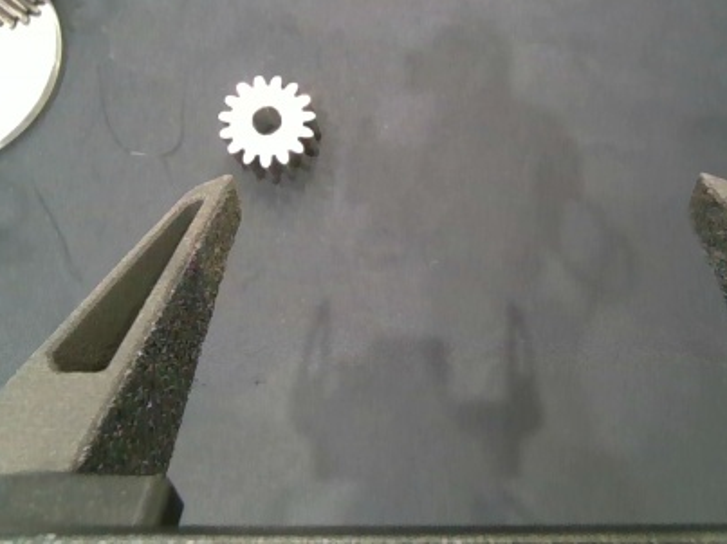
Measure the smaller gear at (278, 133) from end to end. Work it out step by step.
True span ≈ 5.0 cm
Endpoints: (237, 92), (302, 157)
Span in pixels = sqrt((302 - 237)^2 + (157 - 92)^2) = 92 px
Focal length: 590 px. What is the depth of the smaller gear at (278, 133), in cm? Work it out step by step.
Distance from the camera = focal length * true span / span in pixels = 590 * 5.0 / 92 = 32.1 cm
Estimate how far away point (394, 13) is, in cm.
35.3
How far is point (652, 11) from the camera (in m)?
0.360
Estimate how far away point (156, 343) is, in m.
0.085
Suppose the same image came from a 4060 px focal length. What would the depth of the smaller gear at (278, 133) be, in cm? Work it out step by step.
Distance from the camera = focal length * true span / span in pixels = 4060 * 5.0 / 92 = 220.7 cm
